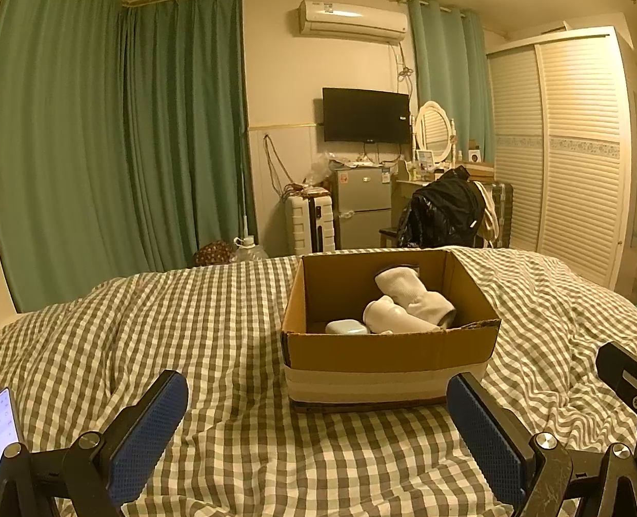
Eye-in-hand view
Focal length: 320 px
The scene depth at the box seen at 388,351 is 0.273m.
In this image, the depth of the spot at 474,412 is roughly 0.085m.
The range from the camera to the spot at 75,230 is 1.141m.
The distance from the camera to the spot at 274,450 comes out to 0.257m.
